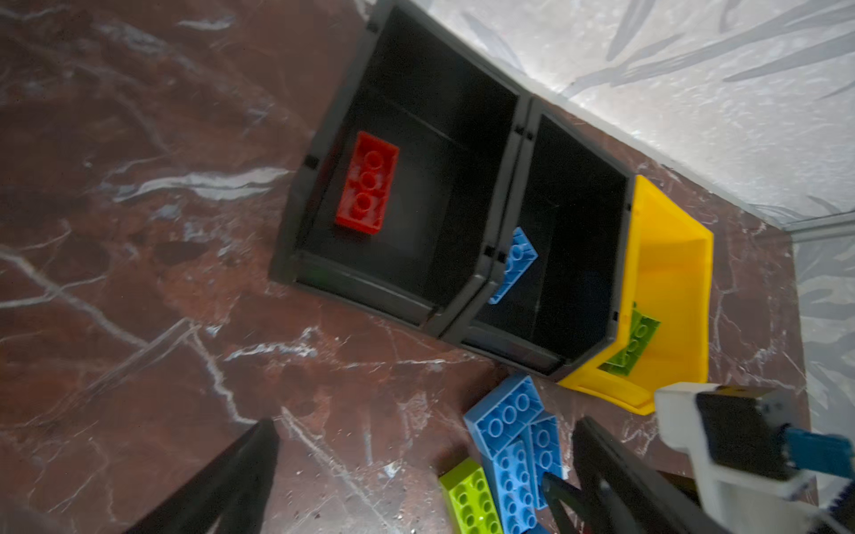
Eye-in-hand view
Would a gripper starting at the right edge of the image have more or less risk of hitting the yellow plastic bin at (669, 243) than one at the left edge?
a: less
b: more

b

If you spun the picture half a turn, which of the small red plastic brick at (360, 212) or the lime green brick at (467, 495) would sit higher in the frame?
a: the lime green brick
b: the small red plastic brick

a

